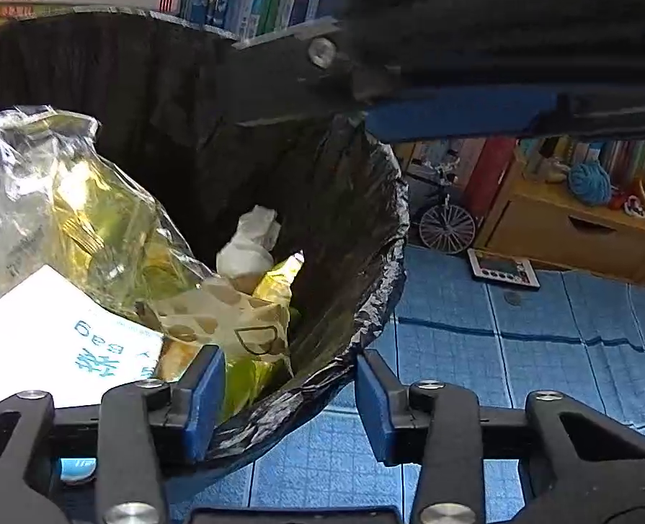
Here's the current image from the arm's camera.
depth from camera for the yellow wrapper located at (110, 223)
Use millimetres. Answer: 244 mm.
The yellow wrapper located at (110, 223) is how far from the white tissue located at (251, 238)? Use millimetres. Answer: 91 mm.
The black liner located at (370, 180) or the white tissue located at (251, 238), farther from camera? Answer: The white tissue.
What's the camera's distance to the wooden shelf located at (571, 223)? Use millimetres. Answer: 582 mm.
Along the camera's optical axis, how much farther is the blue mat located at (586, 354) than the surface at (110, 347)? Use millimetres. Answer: 338 mm.
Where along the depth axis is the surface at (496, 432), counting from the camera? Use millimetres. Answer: 93 mm.
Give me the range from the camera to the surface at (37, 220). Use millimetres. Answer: 224 mm.
